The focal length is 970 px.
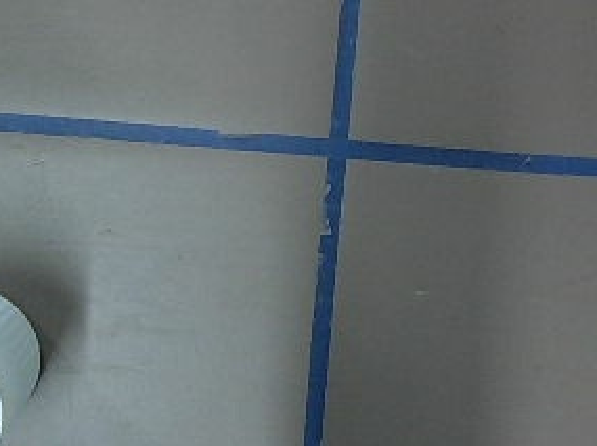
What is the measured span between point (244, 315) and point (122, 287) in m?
0.067

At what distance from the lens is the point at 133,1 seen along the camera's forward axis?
0.503 metres

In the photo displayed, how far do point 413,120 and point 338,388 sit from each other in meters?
0.151

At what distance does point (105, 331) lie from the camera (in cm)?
52.7

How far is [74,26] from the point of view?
50.3 centimetres

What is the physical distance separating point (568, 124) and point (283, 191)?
156mm

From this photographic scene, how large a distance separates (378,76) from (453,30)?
0.047 m

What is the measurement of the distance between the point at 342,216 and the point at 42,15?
7.60 inches

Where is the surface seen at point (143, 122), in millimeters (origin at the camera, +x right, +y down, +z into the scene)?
(-83, -54, 512)

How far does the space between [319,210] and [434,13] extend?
12.2 cm

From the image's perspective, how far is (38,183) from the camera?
0.514 metres

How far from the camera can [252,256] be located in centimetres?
52.5

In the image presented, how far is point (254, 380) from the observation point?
0.535m

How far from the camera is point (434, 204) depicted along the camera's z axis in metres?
0.527

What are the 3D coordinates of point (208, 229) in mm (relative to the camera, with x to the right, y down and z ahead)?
(-49, 3, 522)

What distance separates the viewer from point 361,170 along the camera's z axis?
522 mm

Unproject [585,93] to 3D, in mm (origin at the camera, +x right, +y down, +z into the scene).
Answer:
(153, -70, 523)

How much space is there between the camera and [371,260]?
0.529 m
